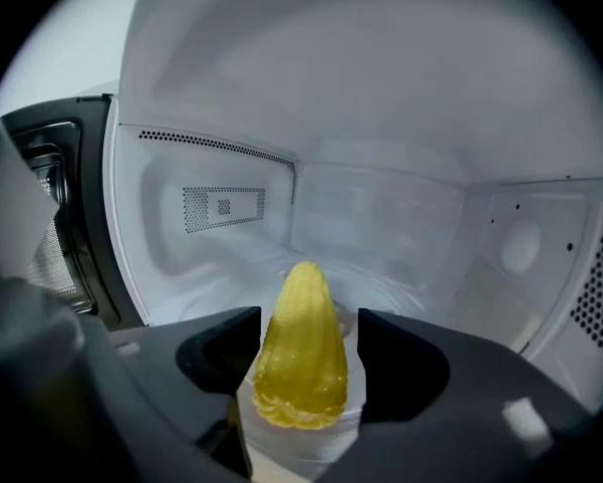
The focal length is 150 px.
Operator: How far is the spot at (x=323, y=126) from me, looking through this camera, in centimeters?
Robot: around 16.4 centimeters
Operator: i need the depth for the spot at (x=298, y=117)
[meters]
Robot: around 0.150 meters
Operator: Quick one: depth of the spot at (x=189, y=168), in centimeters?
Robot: around 13.3 centimeters
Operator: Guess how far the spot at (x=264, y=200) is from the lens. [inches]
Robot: around 10.3 inches
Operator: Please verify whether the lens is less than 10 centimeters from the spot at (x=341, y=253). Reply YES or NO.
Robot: NO
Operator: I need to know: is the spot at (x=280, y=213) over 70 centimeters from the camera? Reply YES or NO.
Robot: NO
